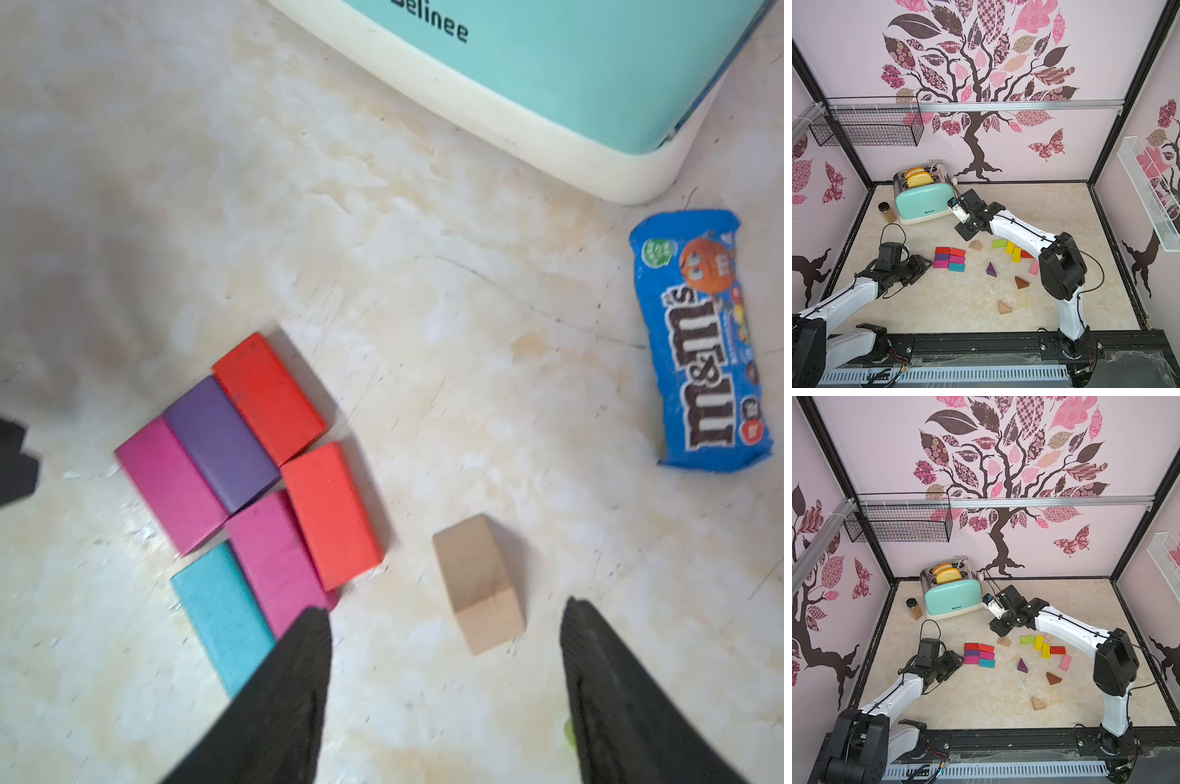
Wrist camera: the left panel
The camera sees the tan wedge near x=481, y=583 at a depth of 20.3 cm.
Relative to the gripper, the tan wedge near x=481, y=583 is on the right.
